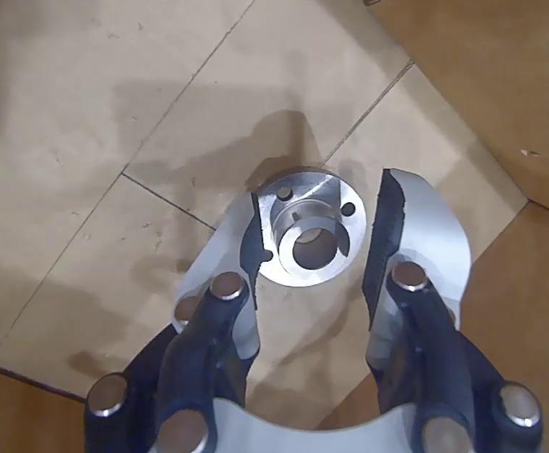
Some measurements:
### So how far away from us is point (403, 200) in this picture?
That's 102 millimeters.

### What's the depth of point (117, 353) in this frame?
Close to 179 millimeters.

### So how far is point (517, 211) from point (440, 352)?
~155 millimeters

